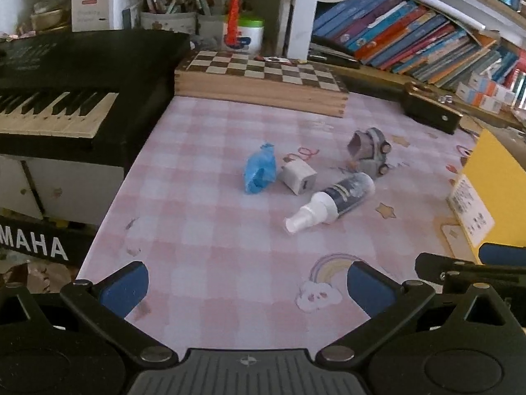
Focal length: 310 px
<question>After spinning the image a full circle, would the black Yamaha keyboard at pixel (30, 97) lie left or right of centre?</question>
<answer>Left.</answer>
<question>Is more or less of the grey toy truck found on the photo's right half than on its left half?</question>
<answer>More.</answer>
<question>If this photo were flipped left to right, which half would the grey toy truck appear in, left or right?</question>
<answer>Left.</answer>
